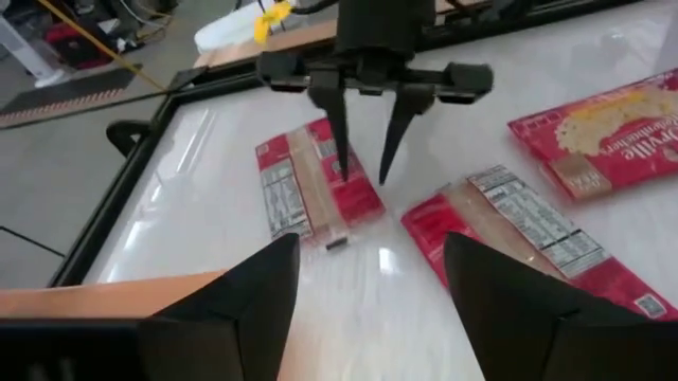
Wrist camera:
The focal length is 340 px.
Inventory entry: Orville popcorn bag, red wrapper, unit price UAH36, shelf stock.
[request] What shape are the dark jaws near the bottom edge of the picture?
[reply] They are chunky, angular blocks with slanted sides.
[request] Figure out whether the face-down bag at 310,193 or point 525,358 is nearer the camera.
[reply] Point 525,358
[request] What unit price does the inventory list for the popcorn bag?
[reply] UAH36 per bag
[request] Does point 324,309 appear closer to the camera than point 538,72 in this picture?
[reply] Yep
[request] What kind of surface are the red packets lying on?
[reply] They are lying on a shiny white surface with a black frame around its edge.
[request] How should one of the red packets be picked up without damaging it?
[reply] Grip it gently by an edge and lift it slowly, so the wrapper doesn't tear and the contents aren't crushed.
